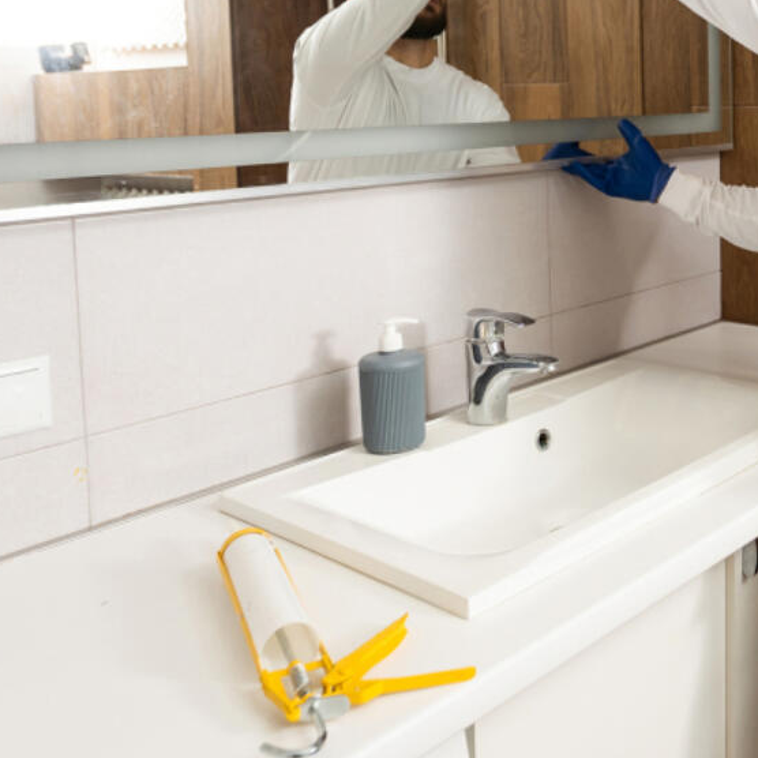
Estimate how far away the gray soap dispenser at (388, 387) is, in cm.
141.2
